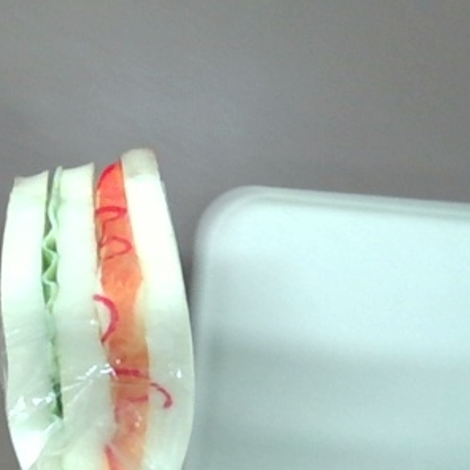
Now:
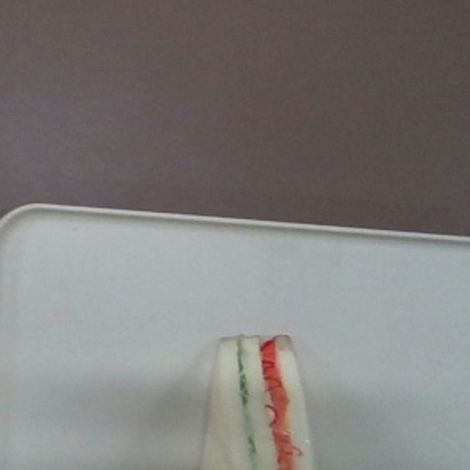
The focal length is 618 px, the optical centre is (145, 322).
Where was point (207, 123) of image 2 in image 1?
[447, 101]
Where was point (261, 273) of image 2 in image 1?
out of view
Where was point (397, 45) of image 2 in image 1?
out of view
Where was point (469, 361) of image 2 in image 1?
out of view
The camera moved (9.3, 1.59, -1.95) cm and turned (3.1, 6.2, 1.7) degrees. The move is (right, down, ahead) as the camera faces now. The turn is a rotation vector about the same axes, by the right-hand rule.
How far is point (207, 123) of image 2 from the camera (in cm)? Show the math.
In image 1: (447, 101)
Lens distortion: small
With the camera's turn undone = (447, 101) rotated by (-3.1, -6.2, -1.7) degrees = (358, 139)
Disparity in x = 358 − 207 = 151 px
Pixels from centre = 358 − 145 = 213 px
Depth = (focal length × move right − pixels from centre × move ahead) ÷ disparity = (618 × 9.3 − 213 × (-1.95)) ÷ 151 = (5747.4 − (-415.35)) ÷ 151 = 6162.75 ÷ 151 = 40.8 cm
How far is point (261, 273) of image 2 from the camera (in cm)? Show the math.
In image 1: out of view, so can't triangulate
Depth ≈ 41.0 cm
